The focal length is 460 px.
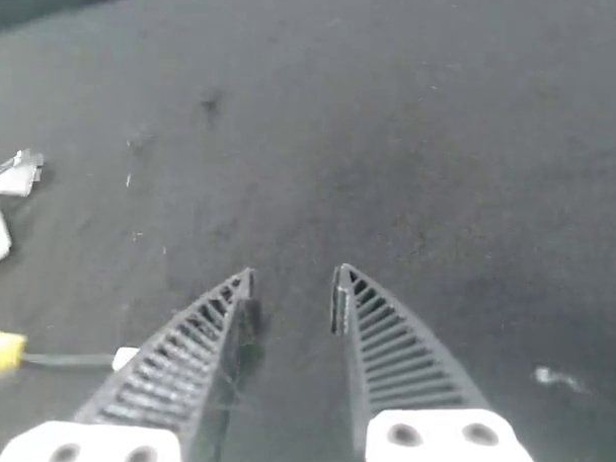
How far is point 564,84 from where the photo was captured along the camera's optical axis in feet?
0.747

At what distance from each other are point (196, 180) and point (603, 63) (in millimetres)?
220

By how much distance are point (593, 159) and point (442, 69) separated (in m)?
0.091

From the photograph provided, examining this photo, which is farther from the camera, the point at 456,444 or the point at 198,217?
the point at 198,217

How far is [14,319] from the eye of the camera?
0.255m

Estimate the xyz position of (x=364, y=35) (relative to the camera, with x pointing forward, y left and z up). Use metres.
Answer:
(0.283, -0.035, 0.120)

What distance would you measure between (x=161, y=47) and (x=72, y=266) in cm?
17.8

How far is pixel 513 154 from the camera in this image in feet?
0.713

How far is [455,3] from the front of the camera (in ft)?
0.899

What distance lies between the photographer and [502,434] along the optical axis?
7.8 cm

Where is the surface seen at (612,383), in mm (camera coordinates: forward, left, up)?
(164, -107, -53)

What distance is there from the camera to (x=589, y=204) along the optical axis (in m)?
0.197

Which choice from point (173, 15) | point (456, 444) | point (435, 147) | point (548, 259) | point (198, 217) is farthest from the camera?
point (173, 15)

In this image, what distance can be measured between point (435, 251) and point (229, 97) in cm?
16.7

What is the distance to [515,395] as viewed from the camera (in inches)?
6.71

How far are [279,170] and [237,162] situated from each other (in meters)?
0.028

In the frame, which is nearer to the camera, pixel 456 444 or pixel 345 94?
pixel 456 444

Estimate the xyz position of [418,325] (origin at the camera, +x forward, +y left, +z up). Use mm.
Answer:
(104, -25, -21)

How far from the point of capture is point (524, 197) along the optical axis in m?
0.206

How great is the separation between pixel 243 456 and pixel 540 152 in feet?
0.608

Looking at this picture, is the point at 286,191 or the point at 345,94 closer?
the point at 286,191

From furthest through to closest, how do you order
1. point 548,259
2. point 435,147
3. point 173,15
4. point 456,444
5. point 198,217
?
point 173,15, point 198,217, point 435,147, point 548,259, point 456,444

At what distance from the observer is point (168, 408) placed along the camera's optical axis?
0.275ft
